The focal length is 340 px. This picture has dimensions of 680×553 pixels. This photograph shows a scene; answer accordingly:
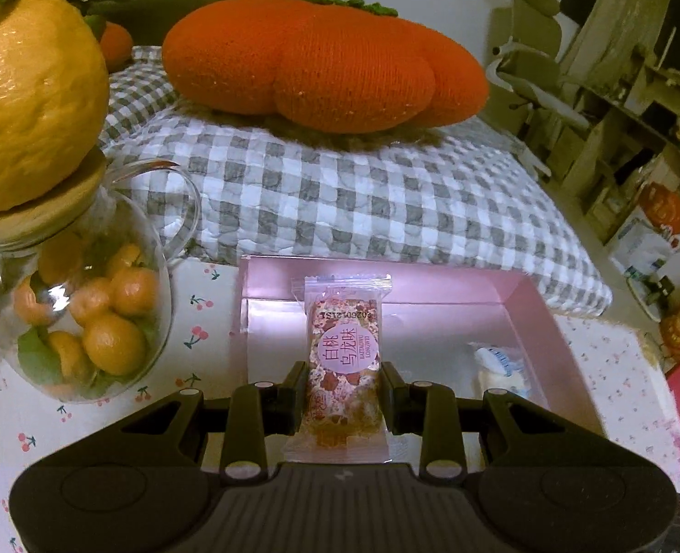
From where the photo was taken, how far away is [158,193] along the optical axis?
22.9 centimetres

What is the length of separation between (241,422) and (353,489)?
36 mm

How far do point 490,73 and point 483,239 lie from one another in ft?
5.540

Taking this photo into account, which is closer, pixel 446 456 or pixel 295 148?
pixel 446 456

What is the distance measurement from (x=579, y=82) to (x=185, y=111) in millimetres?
2317

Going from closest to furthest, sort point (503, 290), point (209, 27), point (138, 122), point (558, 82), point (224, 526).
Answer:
point (224, 526)
point (209, 27)
point (503, 290)
point (138, 122)
point (558, 82)

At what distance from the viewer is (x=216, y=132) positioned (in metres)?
0.265

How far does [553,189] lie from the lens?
172.7 cm

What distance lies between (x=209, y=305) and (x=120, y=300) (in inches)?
2.88

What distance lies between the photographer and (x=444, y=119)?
1.018ft

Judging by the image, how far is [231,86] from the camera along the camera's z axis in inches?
9.19

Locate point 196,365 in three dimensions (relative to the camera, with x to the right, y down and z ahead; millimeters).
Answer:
(-94, 58, 204)

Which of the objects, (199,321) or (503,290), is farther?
(503,290)

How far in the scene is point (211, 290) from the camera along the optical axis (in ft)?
0.807

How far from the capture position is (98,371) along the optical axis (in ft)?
0.538

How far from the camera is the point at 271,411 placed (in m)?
0.097

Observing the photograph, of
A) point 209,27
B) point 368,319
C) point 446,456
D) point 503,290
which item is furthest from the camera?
point 503,290

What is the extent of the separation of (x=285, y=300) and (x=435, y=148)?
245 mm

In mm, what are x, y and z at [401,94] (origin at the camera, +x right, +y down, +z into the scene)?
(48, -146, 242)

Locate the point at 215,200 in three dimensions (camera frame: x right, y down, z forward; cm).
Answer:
(-9.4, -5.8, 24.3)

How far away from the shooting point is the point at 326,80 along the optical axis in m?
0.224

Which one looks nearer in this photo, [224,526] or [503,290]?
[224,526]

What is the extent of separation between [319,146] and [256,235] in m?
0.102
